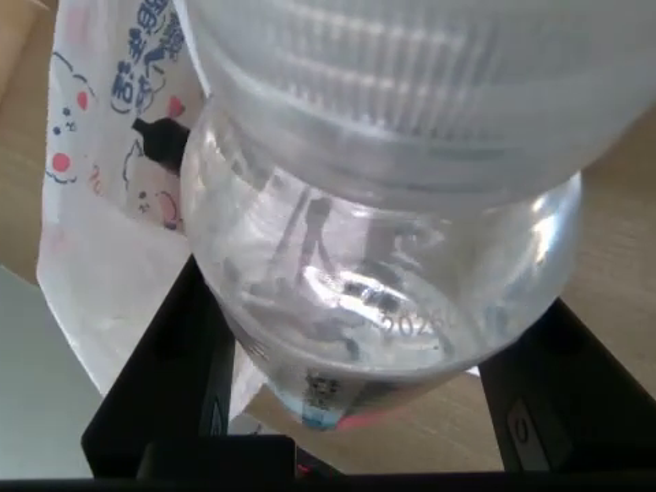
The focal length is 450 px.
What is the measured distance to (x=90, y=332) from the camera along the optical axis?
30.0 cm

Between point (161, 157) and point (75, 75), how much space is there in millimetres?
73

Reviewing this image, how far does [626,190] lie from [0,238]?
2.060 ft

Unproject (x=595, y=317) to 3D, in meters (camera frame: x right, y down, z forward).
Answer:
(0.179, 0.048, 0.308)

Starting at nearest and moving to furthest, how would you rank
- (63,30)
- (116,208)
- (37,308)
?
(63,30)
(116,208)
(37,308)

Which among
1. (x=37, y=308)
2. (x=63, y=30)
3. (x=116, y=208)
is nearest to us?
(x=63, y=30)

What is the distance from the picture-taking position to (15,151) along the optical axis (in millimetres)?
539

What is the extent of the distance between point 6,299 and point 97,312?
1533 millimetres

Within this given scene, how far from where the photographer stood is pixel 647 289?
0.303 m

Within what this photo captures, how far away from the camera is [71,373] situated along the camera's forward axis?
1348mm

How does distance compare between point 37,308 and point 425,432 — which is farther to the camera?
point 37,308

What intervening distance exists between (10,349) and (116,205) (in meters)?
1.481

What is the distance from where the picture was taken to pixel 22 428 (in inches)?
53.50

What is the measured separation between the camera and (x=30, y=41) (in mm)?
580

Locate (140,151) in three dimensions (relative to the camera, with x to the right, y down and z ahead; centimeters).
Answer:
(-15.0, -7.6, 35.1)

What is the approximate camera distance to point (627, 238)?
314 millimetres

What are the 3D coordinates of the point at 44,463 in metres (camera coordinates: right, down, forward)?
(-0.854, 0.658, 1.306)

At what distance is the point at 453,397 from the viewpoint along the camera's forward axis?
323 millimetres

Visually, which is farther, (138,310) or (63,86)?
(138,310)

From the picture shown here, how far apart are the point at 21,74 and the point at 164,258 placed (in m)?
0.417

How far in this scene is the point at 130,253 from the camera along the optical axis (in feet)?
1.104

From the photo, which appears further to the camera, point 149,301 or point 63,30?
point 149,301

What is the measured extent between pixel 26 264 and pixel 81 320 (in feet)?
0.841
